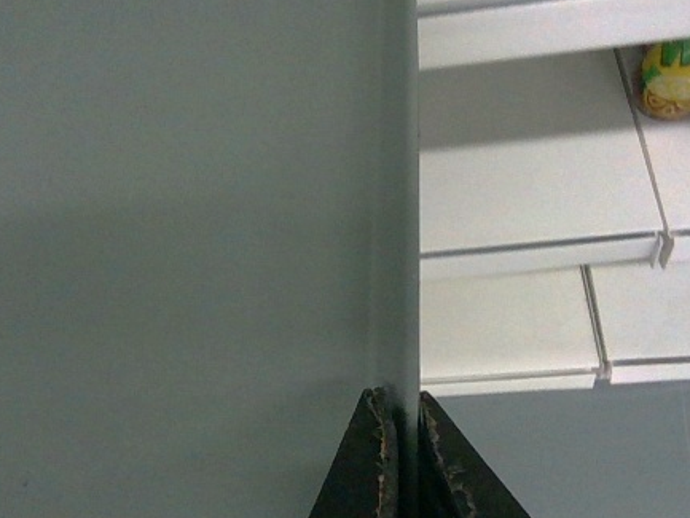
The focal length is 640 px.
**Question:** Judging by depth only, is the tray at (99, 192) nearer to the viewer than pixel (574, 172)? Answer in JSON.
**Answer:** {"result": true}

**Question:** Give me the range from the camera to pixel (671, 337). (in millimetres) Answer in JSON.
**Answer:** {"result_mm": 746}

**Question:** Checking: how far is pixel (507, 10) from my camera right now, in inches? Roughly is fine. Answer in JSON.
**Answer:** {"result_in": 12}

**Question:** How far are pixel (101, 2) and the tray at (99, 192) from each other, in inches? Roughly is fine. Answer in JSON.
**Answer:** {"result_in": 2}

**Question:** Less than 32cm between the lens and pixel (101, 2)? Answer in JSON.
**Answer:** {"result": true}

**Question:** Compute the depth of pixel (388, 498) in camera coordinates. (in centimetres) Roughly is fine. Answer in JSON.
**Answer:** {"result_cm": 7}

